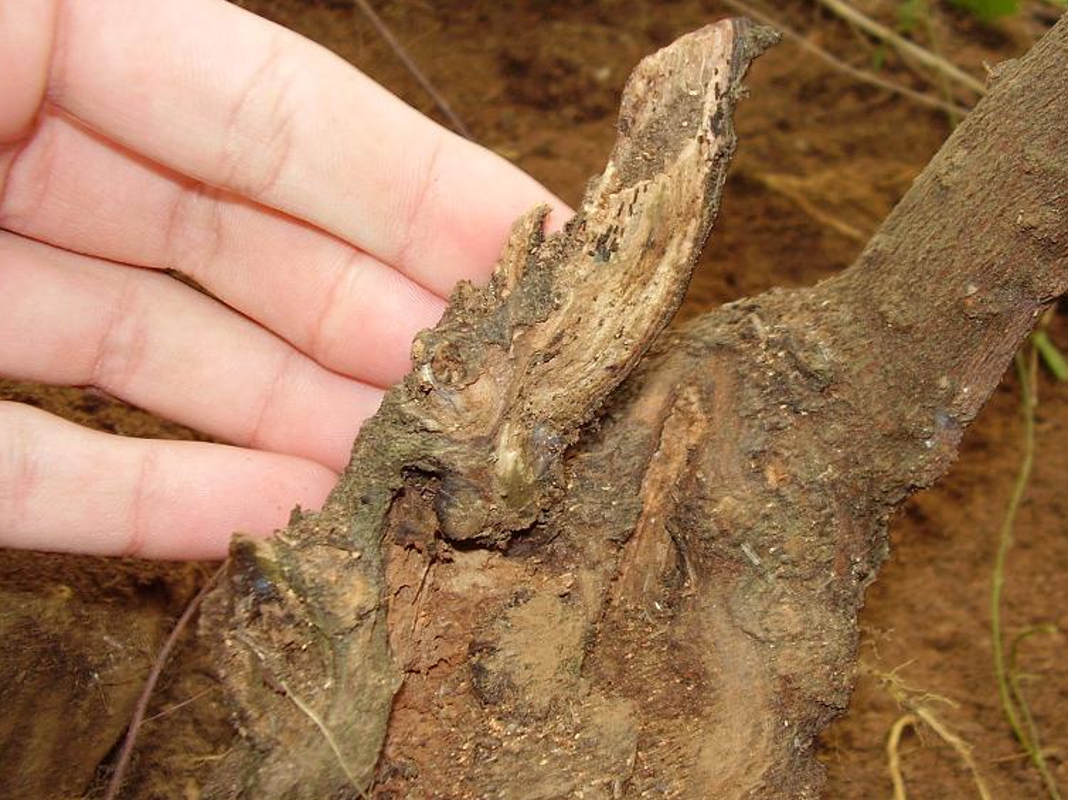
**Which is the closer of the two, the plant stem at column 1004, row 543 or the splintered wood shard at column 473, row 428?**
The splintered wood shard.

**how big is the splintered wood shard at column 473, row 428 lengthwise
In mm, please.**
135 mm.

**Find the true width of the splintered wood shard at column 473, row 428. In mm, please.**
27 mm.

